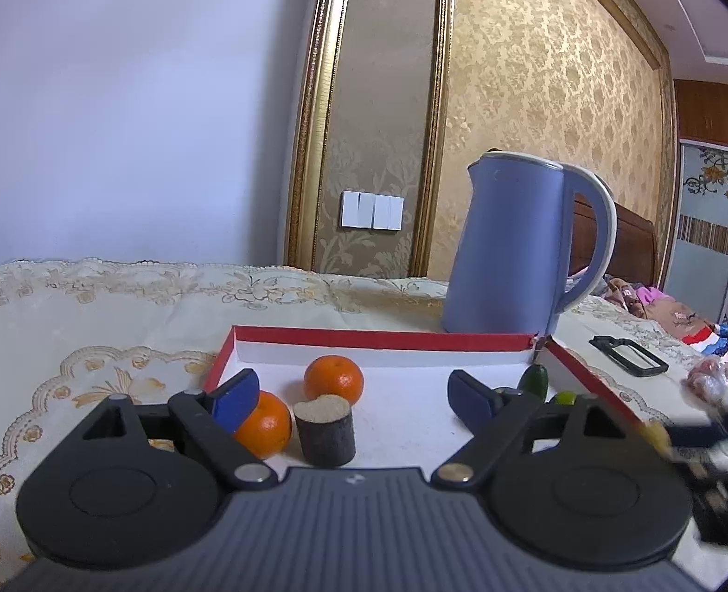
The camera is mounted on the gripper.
1. Need depth of the surface at x=590, y=200 from the camera.
[a] 13 inches [b] 29 inches [c] 19 inches [d] 9 inches
[a] 13 inches
2. The surface at x=443, y=289 vs the surface at x=360, y=70, which is nearer the lens?
[a] the surface at x=360, y=70 [b] the surface at x=443, y=289
[b] the surface at x=443, y=289
3. Is the gap between the camera and the surface at x=551, y=552 smaller than 1 inch?
[a] Yes [b] No
[b] No
4. The surface at x=348, y=10 and the surface at x=577, y=41: which one is nearer to the camera?
[a] the surface at x=577, y=41 [b] the surface at x=348, y=10
[b] the surface at x=348, y=10
5. Distance between the surface at x=551, y=552 and the surface at x=577, y=41 please
[a] 21 inches [b] 11 inches [c] 40 inches [d] 75 inches
[d] 75 inches
6. What's the depth of the surface at x=271, y=260 in this frame?
[a] 36 inches [b] 11 inches [c] 19 inches
[a] 36 inches
